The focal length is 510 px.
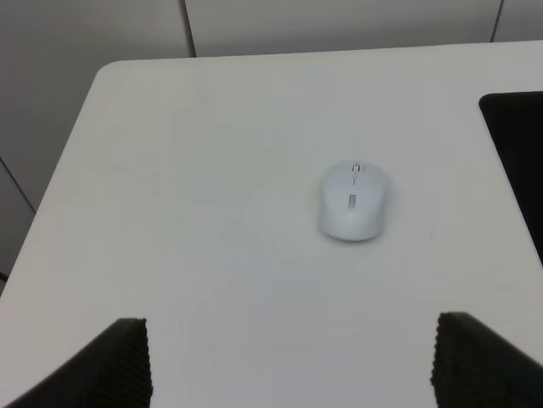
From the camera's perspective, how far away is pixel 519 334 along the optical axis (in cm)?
40.2

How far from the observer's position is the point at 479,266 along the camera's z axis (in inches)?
17.53

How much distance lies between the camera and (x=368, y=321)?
416mm

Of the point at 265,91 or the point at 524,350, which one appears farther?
the point at 265,91

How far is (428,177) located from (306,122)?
0.485ft

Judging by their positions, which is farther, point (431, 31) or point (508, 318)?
point (431, 31)

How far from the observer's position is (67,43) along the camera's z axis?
0.73m

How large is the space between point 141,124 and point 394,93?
0.973 feet

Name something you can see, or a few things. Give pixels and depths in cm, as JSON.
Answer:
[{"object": "mouse", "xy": [354, 201], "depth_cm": 47.9}]

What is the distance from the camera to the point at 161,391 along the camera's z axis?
0.39 metres

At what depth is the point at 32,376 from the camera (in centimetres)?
40.1

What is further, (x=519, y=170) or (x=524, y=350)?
(x=519, y=170)

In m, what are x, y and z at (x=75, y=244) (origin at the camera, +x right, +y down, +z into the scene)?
(-0.182, 0.040, 0.484)

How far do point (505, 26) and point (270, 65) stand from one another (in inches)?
13.09

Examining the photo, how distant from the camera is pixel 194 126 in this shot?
0.59 m

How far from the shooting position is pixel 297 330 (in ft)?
1.36

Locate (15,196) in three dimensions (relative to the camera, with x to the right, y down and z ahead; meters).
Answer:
(-0.464, -0.009, 0.948)

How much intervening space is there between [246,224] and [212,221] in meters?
0.03
